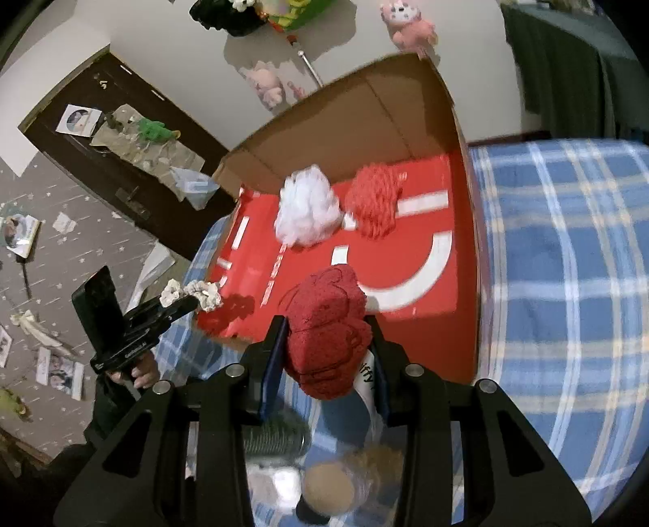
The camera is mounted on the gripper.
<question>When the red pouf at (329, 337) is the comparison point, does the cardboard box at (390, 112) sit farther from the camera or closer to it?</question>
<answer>Farther</answer>
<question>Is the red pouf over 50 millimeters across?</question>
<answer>No</answer>
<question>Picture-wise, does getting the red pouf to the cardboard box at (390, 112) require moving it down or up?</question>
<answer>Up</answer>
